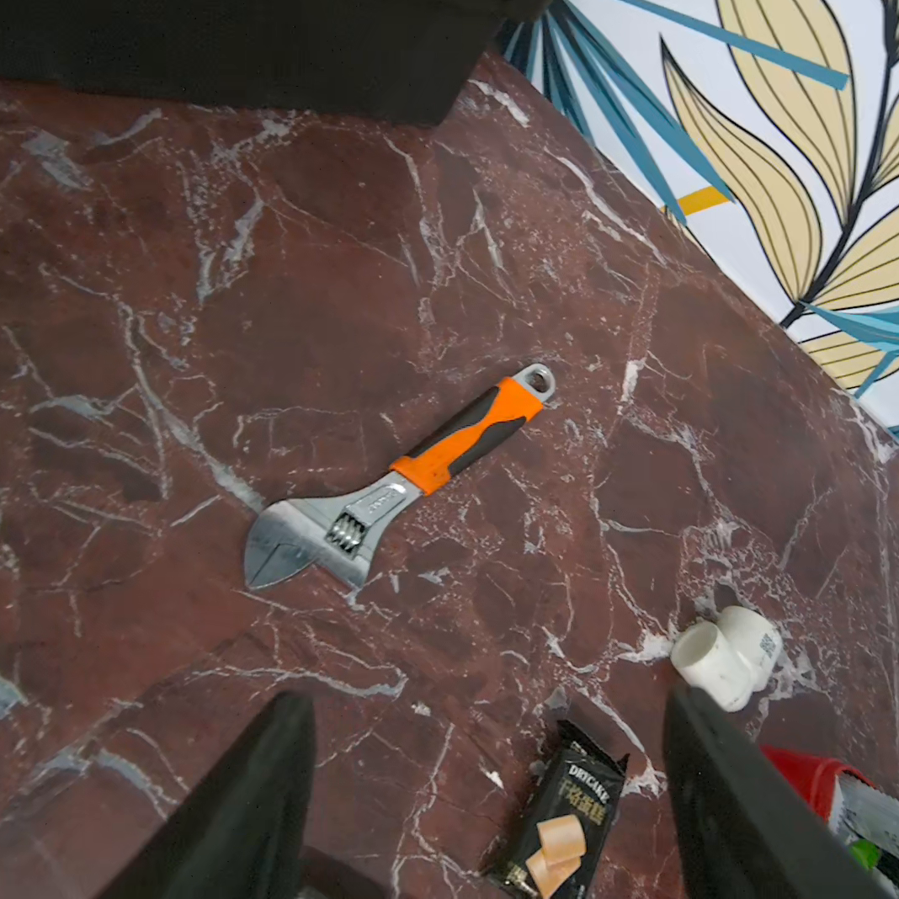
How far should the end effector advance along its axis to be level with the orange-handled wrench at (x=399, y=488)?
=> It's 0.174 m.
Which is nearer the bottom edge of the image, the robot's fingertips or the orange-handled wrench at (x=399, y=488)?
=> The robot's fingertips are closer to the bottom edge than the orange-handled wrench at (x=399, y=488).
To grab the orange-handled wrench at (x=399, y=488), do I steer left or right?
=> Left.
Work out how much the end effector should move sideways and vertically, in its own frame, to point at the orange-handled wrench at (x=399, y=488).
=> Shift 0.044 m to the left and 0.083 m down.
